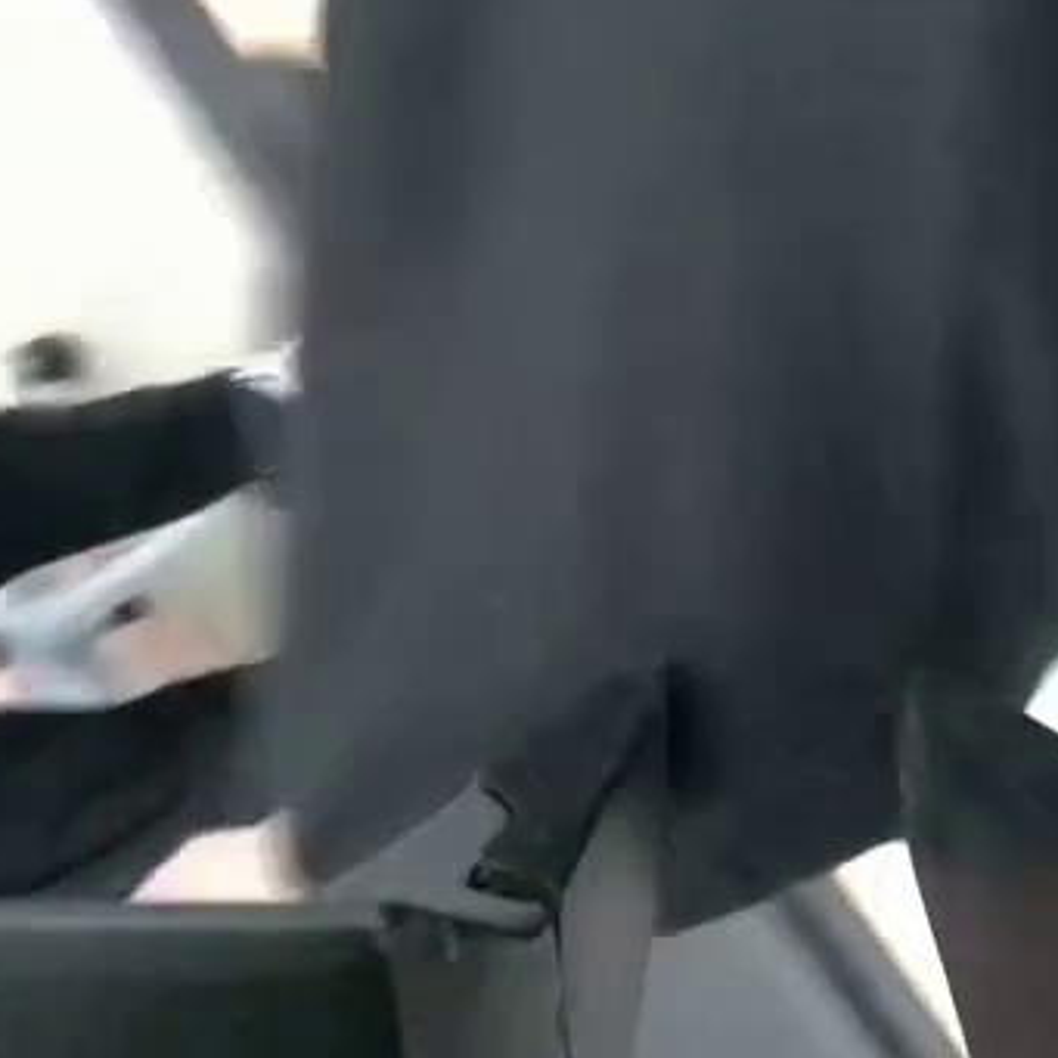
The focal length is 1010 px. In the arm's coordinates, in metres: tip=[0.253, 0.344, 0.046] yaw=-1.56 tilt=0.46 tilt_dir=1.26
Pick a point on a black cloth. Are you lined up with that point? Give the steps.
Black cloth: at (929, 308)
Spot straight below the gripper: (840, 640)
Offset right in the picture: about 0.007 m
Offset up in the picture: about 0.042 m
Picture right, in the arm's axes = (cos(yaw), sin(yaw)) = (cos(-1.56), sin(-1.56)) = (0.011, -1.000)
Picture up, in the arm's axes = (-sin(yaw), cos(yaw)) = (1.000, 0.011)
Move = offset right * picture right + offset up * picture up = 0.007 * (0.011, -1.000) + 0.042 * (1.000, 0.011) = (0.042, -0.007) m
Goal = tip + move = (0.253, 0.344) + (0.042, -0.007) = (0.295, 0.337) m
Distance to move = sqrt(0.042^2 + (-0.007)^2) = 0.043 m
Lined up (within 0.02 m)? 0.043 >= 0.02, so no
